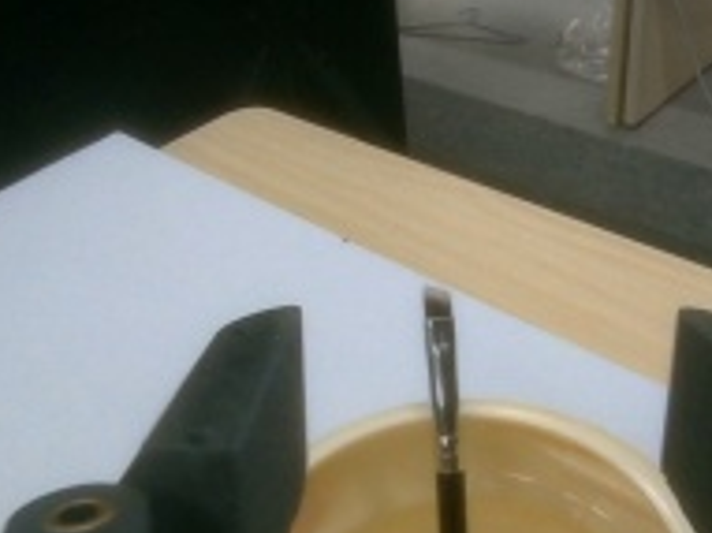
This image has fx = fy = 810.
What's the range from the camera to the brush @ 449,497 in cm? No need to be exact. Digits only.
16
Say the depth of point 434,430. (in cm) No need to be exact. Digits only.
16
From point 546,139, how far is the brush @ 449,497 in cm? No need to be exact. Digits only.
175
Report the depth value at point 546,139. (in cm) No need to be exact. Digits only.
183
depth of point 493,430
(in cm) No need to be exact. Digits only.
16
Please report the distance between the lens and point 516,169. (in cm) No need to be exact. Digits only.
176
Is point 579,296 nearer to the camera than point 493,102, or the other way round?
point 579,296
